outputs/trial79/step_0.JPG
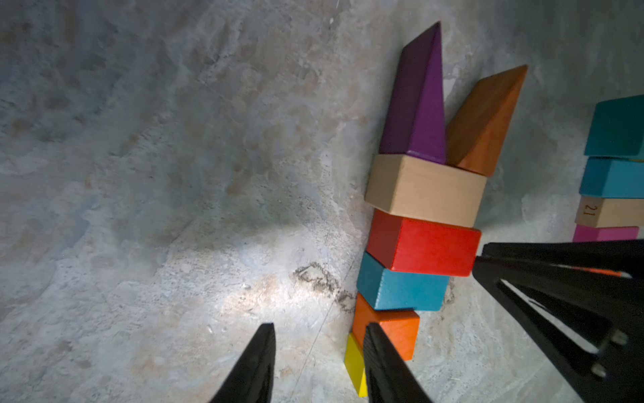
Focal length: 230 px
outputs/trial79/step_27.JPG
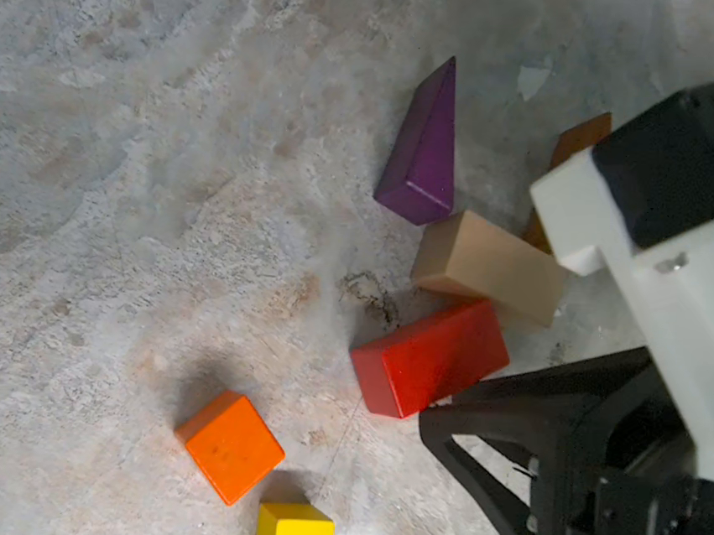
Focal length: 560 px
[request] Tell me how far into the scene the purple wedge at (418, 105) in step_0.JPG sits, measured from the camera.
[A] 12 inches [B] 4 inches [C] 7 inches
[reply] B
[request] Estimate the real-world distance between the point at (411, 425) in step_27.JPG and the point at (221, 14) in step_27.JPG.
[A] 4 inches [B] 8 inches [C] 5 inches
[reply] B
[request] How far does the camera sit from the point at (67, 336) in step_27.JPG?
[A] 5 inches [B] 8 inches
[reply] B
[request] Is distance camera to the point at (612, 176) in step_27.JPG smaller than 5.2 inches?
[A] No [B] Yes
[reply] A
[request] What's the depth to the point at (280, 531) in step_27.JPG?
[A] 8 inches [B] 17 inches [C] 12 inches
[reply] A
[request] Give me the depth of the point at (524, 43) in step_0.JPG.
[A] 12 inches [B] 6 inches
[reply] B
